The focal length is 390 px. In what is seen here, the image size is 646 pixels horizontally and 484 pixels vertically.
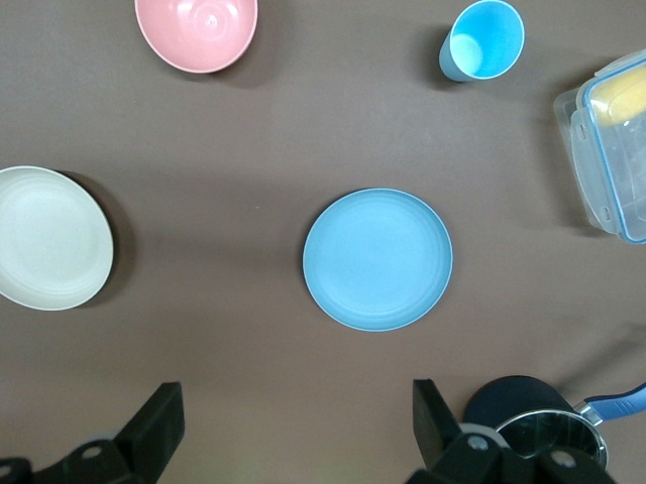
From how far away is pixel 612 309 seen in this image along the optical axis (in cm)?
56.0

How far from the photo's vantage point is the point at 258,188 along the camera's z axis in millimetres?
527

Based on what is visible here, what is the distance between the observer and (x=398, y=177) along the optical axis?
523mm

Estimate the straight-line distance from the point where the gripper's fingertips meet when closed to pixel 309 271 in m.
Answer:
0.376

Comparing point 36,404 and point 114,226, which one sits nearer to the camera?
point 114,226

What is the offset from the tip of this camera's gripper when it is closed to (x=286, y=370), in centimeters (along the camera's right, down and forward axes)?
(-4.9, 13.2, 42.5)

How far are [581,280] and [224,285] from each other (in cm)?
51.0

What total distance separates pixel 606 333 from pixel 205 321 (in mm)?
590

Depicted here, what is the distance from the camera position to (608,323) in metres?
0.565

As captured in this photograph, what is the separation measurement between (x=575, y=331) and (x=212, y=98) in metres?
0.607

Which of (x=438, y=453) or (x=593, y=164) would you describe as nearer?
(x=438, y=453)

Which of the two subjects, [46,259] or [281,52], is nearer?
[281,52]

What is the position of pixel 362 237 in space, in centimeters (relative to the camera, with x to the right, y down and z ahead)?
(5.1, -0.8, 53.7)

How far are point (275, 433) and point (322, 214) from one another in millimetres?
361

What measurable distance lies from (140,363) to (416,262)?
0.439 meters

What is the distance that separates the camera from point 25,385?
601 millimetres

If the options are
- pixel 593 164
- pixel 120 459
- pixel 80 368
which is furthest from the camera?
pixel 80 368

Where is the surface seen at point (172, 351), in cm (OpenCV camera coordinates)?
(-23.1, 16.2, 58.5)

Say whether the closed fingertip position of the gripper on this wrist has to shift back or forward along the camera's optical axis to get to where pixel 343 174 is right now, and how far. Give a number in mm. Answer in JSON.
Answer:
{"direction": "forward", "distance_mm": 359}

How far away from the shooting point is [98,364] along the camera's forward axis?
59.2 centimetres

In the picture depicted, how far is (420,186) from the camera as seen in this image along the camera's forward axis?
52.5 cm

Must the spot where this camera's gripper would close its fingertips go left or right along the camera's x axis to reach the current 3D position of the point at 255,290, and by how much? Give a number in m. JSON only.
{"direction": "left", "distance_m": 0.089}

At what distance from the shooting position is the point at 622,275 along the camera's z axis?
54.9cm

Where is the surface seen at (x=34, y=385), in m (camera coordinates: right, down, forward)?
(-0.452, 0.221, 0.601)

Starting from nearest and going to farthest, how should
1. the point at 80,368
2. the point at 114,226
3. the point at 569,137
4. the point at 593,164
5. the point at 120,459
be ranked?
the point at 120,459 → the point at 593,164 → the point at 569,137 → the point at 114,226 → the point at 80,368

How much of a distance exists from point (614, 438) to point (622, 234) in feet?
1.188

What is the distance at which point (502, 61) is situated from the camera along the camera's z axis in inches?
17.52
